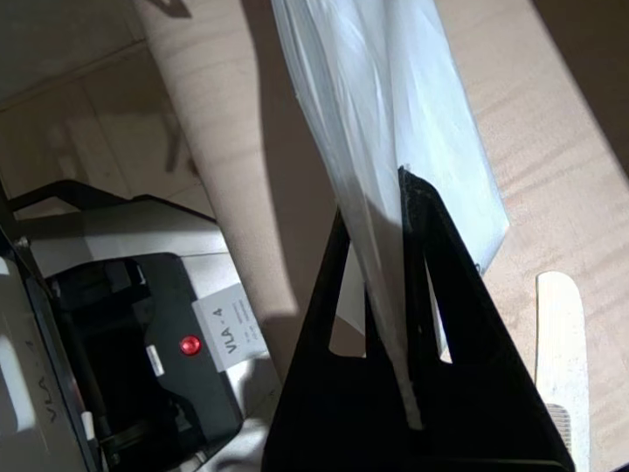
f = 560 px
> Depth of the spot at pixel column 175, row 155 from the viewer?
45.4 inches
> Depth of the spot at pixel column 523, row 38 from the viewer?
12.1 inches
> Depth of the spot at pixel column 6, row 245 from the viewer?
18.1 inches
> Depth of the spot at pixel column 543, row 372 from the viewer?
10.3 inches
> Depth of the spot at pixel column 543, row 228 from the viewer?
11.2 inches
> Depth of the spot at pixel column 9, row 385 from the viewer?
15.2 inches
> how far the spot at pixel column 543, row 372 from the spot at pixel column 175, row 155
39.3 inches
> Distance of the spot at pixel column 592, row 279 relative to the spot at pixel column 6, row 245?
16.8 inches
